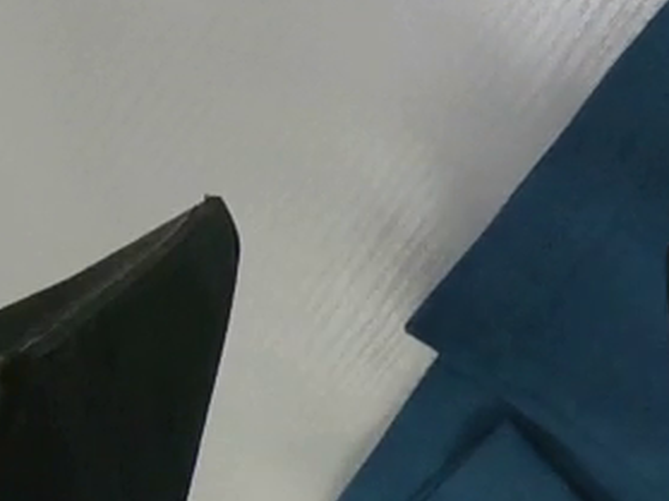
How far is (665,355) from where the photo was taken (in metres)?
0.187

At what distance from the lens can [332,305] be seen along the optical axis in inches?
8.69

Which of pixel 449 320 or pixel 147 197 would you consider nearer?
pixel 449 320

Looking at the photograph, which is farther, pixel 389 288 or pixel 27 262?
pixel 27 262

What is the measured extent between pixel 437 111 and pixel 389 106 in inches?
0.44

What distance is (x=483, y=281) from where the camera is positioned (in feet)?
0.664

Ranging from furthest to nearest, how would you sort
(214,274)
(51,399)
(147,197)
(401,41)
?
(147,197), (401,41), (214,274), (51,399)

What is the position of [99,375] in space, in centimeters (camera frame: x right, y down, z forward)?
(-2.7, 1.4, 11.8)

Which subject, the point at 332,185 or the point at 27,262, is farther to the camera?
the point at 27,262

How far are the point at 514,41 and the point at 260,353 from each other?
3.70 inches

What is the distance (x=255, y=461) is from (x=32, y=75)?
109mm

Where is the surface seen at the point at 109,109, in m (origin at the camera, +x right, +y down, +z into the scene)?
(-0.054, -0.035, 0.235)

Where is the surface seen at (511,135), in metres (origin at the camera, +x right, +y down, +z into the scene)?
(0.038, -0.025, 0.199)

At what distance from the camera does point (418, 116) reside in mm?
206

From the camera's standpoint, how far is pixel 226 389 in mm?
234

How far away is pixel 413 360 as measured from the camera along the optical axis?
0.215m

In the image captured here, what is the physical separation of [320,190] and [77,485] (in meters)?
0.114

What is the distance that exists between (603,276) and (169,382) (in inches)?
3.62

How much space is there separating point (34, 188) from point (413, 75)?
102 mm

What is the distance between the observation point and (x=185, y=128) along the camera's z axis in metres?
0.228

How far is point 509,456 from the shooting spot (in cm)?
20.6

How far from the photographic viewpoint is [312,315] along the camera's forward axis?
223 millimetres

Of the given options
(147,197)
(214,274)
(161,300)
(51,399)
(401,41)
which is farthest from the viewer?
(147,197)
